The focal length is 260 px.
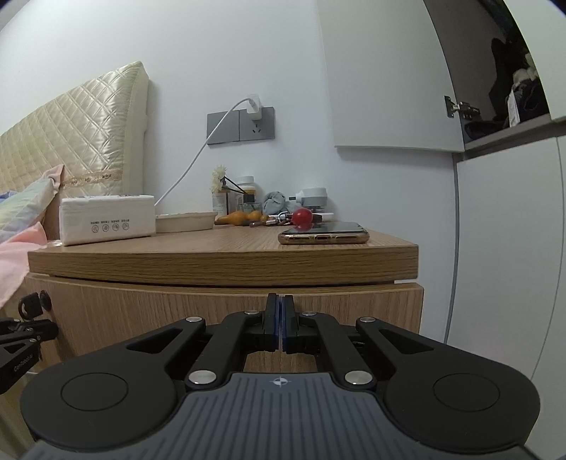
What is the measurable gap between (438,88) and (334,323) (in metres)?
0.706

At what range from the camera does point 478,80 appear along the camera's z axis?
19.24 inches

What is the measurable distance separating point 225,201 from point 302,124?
0.846 feet

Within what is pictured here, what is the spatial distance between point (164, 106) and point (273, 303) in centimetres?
69.9

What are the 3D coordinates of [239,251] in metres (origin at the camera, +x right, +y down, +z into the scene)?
(-0.028, 0.009, 0.177)

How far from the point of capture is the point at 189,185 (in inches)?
24.69

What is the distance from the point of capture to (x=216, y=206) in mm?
581

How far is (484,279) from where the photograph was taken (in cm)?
45.5

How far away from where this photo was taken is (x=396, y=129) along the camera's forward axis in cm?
54.8

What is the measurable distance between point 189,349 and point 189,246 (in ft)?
0.442

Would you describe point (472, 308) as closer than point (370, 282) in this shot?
No

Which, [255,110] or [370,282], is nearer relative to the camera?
[370,282]

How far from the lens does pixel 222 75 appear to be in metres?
0.589

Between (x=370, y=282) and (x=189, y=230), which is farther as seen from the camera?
(x=189, y=230)

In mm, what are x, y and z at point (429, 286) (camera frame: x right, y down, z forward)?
(384, 127, 603)

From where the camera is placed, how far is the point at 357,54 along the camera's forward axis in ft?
1.748

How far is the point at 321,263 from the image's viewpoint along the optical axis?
0.174 metres

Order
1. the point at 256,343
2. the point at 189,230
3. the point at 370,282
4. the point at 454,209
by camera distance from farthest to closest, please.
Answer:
the point at 454,209 → the point at 189,230 → the point at 370,282 → the point at 256,343

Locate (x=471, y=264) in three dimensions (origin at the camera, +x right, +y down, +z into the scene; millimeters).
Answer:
(453, 64, 512)

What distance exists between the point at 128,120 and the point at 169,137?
12.4 cm

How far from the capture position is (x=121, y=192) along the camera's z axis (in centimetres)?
53.4

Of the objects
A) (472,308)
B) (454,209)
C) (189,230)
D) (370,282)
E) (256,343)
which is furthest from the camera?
(454,209)

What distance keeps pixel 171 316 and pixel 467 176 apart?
2.146 feet
